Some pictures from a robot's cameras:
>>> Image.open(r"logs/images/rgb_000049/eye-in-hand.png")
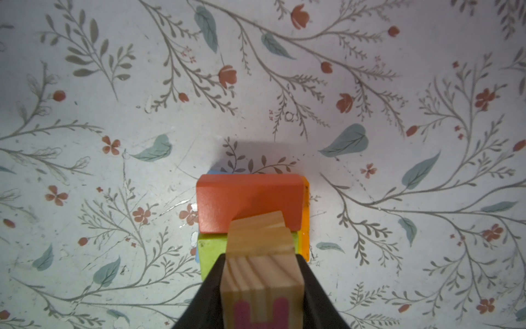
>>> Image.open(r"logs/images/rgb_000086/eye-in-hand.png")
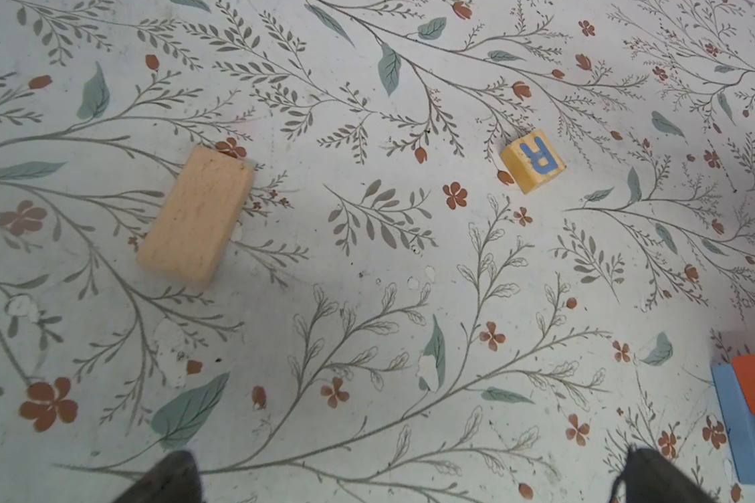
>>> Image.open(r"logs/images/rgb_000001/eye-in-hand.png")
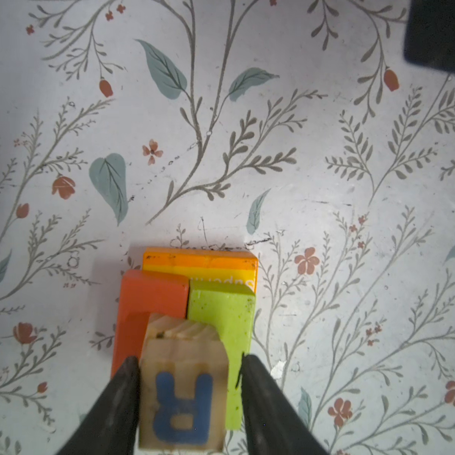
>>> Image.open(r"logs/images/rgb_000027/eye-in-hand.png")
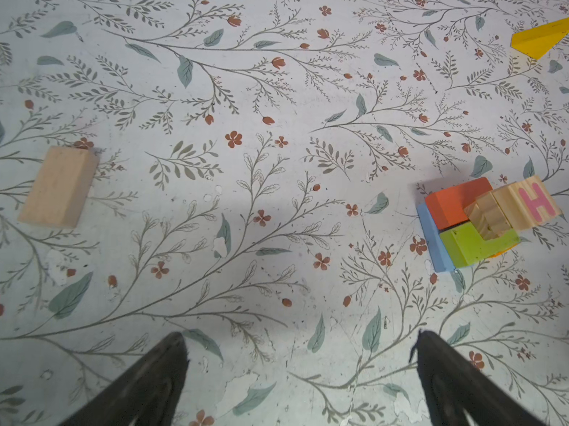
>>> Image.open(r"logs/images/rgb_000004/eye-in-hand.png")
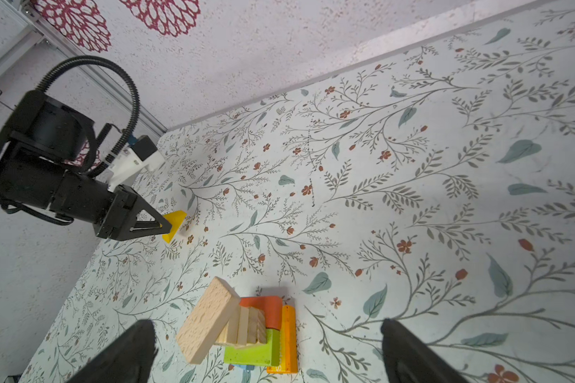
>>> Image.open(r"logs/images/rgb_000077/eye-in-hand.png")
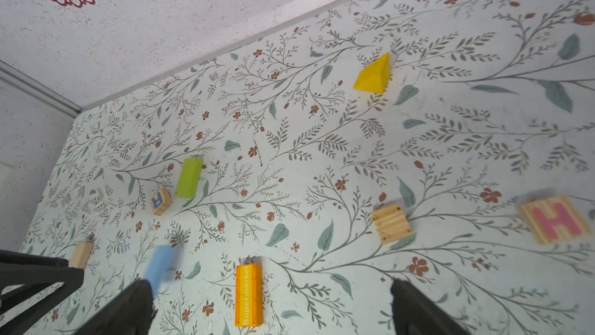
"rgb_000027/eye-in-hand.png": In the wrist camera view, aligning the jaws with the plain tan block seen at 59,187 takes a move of 0.183 metres to the left and 0.017 metres up.
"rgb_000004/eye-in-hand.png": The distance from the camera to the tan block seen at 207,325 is 0.193 metres.
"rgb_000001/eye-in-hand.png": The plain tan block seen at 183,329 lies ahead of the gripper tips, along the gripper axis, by 0.013 metres.
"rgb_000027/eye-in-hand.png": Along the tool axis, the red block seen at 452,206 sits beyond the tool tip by 0.126 metres.
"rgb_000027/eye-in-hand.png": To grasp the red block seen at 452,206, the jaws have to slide right.
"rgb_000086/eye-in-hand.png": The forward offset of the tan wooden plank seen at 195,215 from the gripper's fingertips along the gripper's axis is 0.124 metres.
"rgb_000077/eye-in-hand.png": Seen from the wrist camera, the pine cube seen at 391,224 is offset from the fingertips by 0.120 metres to the right.
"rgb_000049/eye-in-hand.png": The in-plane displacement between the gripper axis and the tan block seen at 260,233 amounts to 0.001 metres to the right and 0.017 metres up.
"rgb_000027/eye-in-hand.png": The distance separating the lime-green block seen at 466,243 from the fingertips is 0.174 metres.
